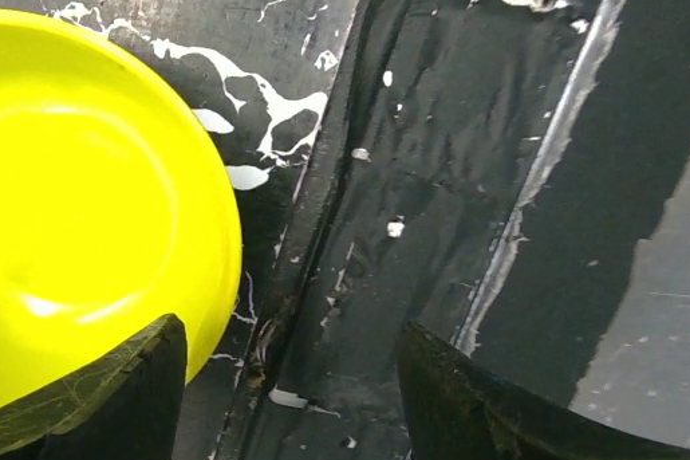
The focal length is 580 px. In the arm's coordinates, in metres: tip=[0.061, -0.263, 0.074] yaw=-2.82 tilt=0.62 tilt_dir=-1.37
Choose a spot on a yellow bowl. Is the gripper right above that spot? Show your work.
Yellow bowl: at (7, 213)
Going straight down, the gripper lands at: (277, 265)
Gap right in the image ≈ -0.086 m
Gap up in the image ≈ 0.022 m
Image right, in the arm's axes = (cos(yaw), sin(yaw)) = (cos(-2.82), sin(-2.82)) = (-0.949, -0.316)
Image up, in the arm's axes = (-sin(yaw), cos(yaw)) = (0.316, -0.949)
Move = gap right × image right + gap up × image up = -0.086 × (-0.949, -0.316) + 0.022 × (0.316, -0.949) = (0.089, 0.006) m
Goal = tip + move = (0.061, -0.263) + (0.089, 0.006) = (0.150, -0.257) m
Distance to move = √(0.089² + 0.006²) = 0.089 m
Lined up (within 0.02 m)? 0.089 ≥ 0.02, so no
